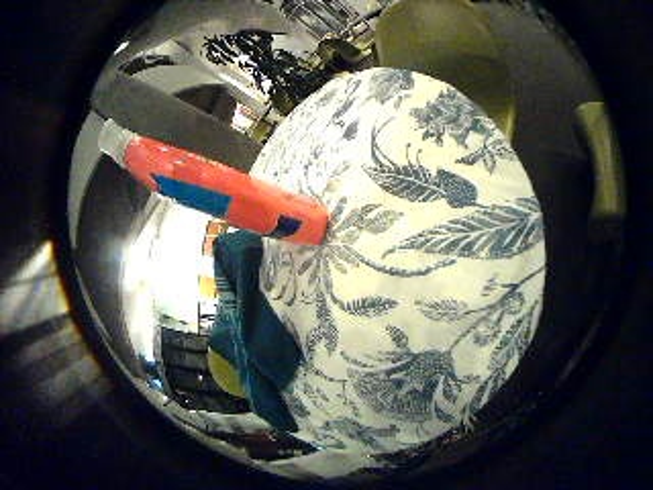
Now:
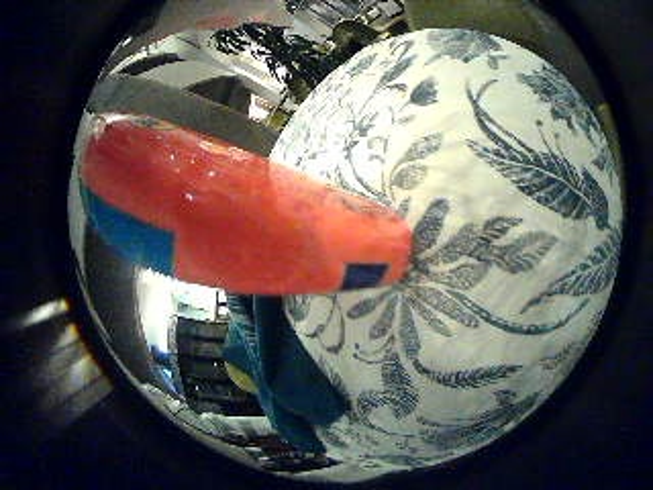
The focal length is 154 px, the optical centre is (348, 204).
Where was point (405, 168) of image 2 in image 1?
[332, 180]
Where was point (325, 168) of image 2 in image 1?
[292, 180]
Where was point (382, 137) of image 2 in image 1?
[324, 161]
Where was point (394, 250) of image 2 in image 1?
[314, 220]
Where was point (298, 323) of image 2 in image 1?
[270, 292]
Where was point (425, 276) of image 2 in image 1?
[334, 239]
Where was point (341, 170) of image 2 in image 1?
[301, 182]
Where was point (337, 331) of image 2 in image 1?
[292, 289]
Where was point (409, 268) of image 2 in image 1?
[327, 235]
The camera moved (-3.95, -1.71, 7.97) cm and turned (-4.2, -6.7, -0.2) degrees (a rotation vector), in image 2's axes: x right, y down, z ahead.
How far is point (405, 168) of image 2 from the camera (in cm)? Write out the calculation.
Same point in image 1: (332, 180)
Lens distortion: small
Corrected for the turn = (332, 180) rotated by (4.2, 6.7, 0.2) degrees = (350, 168)
Shift in x = 350 − 405 = -55 px
Pixels from centre = 350 − 348 = 2 px
Depth = (focal length × move right − pixels from centre × move ahead) ÷ shift = (154 × (-3.95) − 2 × 7.97) ÷ (-55) = (-608.3 − 15.94) ÷ (-55) = -624.24 ÷ (-55) = 11.3 cm
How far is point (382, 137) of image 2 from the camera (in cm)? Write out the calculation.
Same point in image 1: (324, 161)
Lens distortion: small
Corrected for the turn = (324, 161) rotated by (4.2, 6.7, 0.2) degrees = (342, 149)
Shift in x = 342 − 382 = -40 px
Pixels from centre = 342 − 348 = -6 px
Depth = (focal length × move right − pixels from centre × move ahead) ÷ shift = (154 × (-3.95) − (-6) × 7.97) ÷ (-40) = (-608.3 − (-47.82)) ÷ (-40) = -560.48 ÷ (-40) = 14.0 cm
